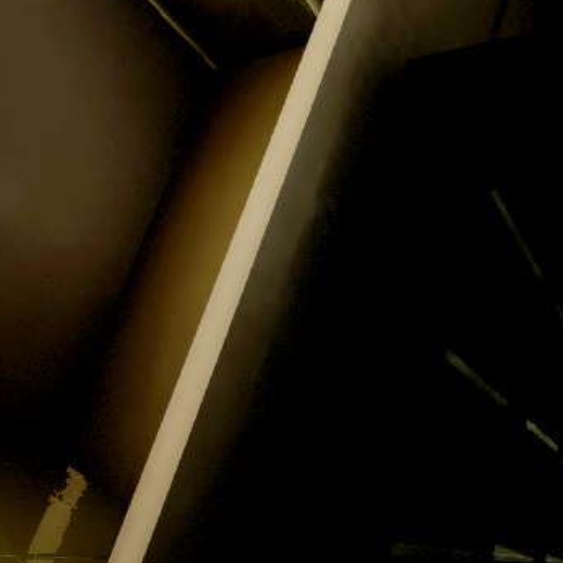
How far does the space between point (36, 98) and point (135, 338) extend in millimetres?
1408

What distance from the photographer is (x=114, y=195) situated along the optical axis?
3230mm

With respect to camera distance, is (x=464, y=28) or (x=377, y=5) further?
(x=464, y=28)

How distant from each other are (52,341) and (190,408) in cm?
218

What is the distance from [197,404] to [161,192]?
2.59 m

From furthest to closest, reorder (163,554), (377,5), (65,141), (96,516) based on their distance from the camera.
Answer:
1. (65,141)
2. (96,516)
3. (377,5)
4. (163,554)

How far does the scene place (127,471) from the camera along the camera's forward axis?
258cm

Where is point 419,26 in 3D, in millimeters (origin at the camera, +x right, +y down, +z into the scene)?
(423, -780, 1670)

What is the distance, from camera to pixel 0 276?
9.06 ft

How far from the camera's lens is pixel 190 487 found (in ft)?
3.64

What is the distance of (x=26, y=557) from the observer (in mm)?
1461

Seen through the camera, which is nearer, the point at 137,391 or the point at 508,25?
the point at 508,25

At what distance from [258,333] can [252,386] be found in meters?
0.13

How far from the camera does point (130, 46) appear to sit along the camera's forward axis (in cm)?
325

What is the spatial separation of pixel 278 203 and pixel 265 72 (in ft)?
7.75

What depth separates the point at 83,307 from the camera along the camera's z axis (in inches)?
123

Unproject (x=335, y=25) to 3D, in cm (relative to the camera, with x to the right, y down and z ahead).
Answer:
(14, -66, 140)

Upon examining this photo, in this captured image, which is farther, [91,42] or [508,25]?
[91,42]

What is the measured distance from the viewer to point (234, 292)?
47.3 inches

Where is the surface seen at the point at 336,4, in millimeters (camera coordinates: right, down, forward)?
(143, -729, 1433)

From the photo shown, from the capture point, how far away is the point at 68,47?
2.97m

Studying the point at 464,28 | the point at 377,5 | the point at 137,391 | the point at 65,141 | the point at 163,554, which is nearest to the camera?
the point at 163,554

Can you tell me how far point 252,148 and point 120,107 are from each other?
0.87m
